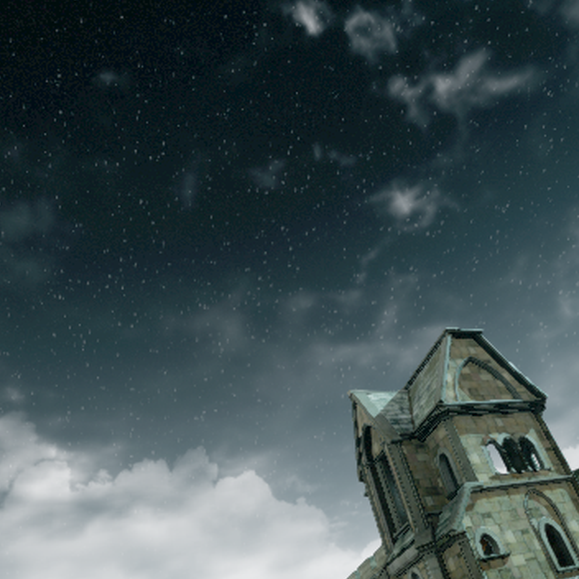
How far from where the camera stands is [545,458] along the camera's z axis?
2377cm

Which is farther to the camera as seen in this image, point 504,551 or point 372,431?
point 372,431

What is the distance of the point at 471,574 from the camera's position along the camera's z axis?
61.6ft

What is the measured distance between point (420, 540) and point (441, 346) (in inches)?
401

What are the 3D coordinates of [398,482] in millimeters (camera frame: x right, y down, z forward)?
(5382, 9447, 24085)

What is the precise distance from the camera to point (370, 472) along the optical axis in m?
26.9

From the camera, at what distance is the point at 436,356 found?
1095 inches

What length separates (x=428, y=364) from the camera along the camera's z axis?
28.7m

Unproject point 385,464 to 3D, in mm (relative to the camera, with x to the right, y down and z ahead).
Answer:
(5278, 9531, 26928)

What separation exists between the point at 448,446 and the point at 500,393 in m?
4.70

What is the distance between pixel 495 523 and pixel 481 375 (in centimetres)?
821

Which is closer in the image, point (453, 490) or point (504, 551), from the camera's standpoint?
point (504, 551)

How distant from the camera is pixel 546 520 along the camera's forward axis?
21.3 m

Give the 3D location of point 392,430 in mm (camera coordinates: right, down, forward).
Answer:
(5337, 7277, 25682)

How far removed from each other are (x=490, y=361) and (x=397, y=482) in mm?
8439

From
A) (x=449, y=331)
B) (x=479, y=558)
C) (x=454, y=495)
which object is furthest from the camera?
(x=449, y=331)

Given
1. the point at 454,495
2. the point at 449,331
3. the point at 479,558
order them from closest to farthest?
the point at 479,558 < the point at 454,495 < the point at 449,331

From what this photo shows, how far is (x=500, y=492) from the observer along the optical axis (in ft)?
71.3

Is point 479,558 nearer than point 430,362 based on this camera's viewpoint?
Yes

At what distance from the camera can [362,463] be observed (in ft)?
91.2

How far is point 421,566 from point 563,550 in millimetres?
6130

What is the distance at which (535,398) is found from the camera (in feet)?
84.8

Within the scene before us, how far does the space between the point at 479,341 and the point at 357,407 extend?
7.61 metres
